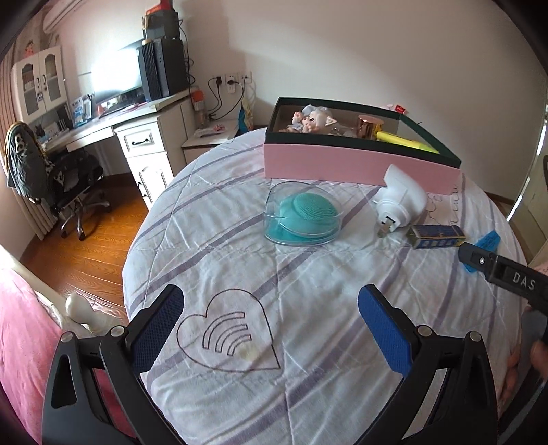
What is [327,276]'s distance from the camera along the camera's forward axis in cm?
15.1

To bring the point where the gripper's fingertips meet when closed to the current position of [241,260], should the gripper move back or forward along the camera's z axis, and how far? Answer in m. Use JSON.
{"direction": "forward", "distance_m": 0.033}

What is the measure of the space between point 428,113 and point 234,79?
1403mm

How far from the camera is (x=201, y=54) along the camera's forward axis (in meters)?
0.966

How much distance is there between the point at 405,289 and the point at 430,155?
0.181 metres

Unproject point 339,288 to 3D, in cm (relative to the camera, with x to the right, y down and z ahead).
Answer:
(5.1, 4.6, 14.2)

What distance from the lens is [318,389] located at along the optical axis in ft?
0.301

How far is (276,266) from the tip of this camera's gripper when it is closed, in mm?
30

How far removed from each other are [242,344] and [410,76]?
166.7 cm

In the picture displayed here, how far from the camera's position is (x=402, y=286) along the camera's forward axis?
0.453ft

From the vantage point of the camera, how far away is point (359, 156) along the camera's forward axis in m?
0.219

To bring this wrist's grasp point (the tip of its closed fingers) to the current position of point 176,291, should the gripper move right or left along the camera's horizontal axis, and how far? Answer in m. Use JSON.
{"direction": "left", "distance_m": 0.047}

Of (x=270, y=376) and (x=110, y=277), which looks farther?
(x=110, y=277)

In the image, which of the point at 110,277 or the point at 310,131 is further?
the point at 110,277

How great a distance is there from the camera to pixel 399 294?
0.133 meters

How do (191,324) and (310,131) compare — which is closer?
(191,324)

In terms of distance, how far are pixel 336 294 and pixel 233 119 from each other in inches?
53.06

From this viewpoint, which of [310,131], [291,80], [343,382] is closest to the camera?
[343,382]

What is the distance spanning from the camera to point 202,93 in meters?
1.145

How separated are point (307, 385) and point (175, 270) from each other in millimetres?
128

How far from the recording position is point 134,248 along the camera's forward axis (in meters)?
0.176

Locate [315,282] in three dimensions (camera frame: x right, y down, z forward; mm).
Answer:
(34, 41, 148)

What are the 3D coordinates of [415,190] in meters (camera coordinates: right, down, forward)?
(0.138, -0.033, 0.163)

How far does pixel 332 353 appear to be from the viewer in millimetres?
108

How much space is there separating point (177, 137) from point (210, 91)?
0.432 meters

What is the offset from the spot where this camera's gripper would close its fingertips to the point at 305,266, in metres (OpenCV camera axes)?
(0.028, -0.003, 0.028)

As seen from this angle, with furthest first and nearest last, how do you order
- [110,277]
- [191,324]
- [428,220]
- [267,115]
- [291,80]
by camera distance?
[267,115] → [291,80] → [110,277] → [428,220] → [191,324]
